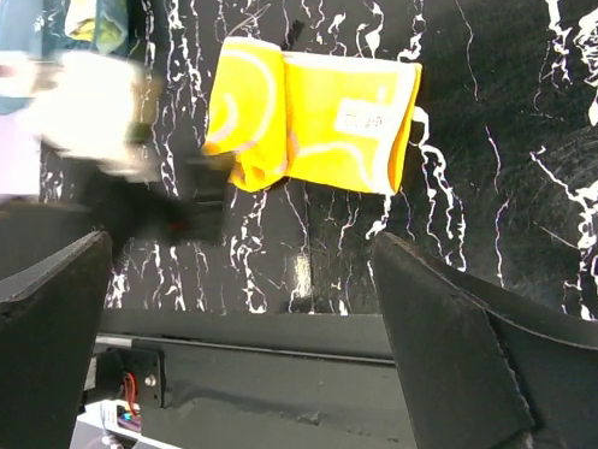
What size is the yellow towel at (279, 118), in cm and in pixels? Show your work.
Physical size ≈ 20.1 cm
Endpoints: (210, 108), (407, 139)
Size in the image = √((407 − 210)² + (139 − 108)²) = 199 px
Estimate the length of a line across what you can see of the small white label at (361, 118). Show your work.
Physical size ≈ 3.3 cm
Endpoints: (358, 135), (366, 101)
Size in the image = √((366 − 358)² + (135 − 101)²) = 35 px
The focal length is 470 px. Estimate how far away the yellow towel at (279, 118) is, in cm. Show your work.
Distance from the camera = focal length × physical size / size in the image = 470 × 20.1 / 199 = 47.5 cm
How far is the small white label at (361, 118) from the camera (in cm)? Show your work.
Distance from the camera = focal length × physical size / size in the image = 470 × 3.3 / 35 = 44.3 cm
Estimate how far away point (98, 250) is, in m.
0.139
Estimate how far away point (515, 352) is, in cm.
7.2
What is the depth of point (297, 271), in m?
0.479
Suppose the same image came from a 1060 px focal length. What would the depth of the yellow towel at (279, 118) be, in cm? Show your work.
Distance from the camera = focal length × physical size / size in the image = 1060 × 20.1 / 199 = 107.1 cm
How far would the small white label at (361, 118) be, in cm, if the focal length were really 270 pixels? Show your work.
Distance from the camera = focal length × physical size / size in the image = 270 × 3.3 / 35 = 25.5 cm
